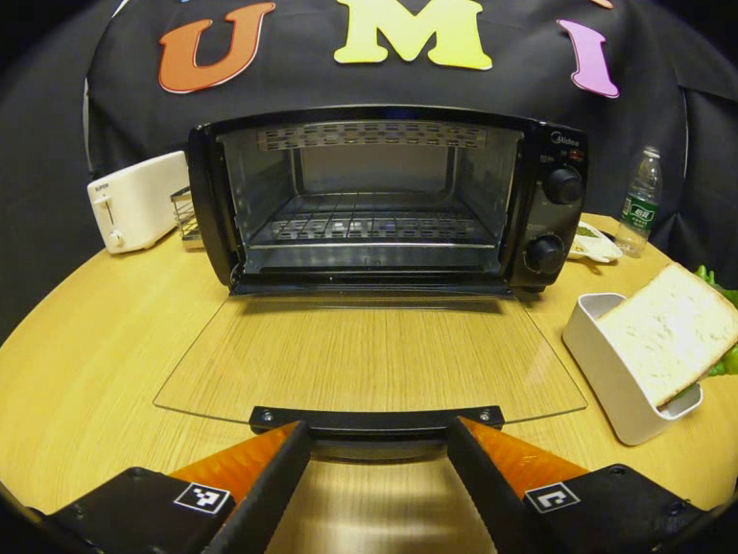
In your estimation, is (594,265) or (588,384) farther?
(594,265)

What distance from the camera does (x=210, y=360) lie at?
213 mm

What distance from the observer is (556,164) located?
0.189 m

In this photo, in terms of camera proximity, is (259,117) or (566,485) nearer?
(566,485)

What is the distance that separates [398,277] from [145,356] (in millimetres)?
246

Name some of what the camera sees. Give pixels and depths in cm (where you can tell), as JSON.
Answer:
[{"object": "sandwich", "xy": [675, 330]}, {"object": "lowered oven door", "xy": [369, 357], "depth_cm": 21.7}]

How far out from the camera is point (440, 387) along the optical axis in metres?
0.190

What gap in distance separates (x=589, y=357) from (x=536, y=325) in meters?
0.069

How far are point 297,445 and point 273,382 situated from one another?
0.287 feet

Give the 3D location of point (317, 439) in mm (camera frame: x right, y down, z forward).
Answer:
(-28, 95, 138)

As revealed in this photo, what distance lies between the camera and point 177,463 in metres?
0.130

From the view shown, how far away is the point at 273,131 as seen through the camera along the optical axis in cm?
20.3

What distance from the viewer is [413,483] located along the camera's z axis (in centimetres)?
12.8

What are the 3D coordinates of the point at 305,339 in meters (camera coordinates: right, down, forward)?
(-0.051, 0.056, 0.236)

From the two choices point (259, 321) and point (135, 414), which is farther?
point (259, 321)

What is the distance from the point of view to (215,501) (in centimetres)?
5.7

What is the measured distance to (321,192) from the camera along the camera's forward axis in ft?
1.370

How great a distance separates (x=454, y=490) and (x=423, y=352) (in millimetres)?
117
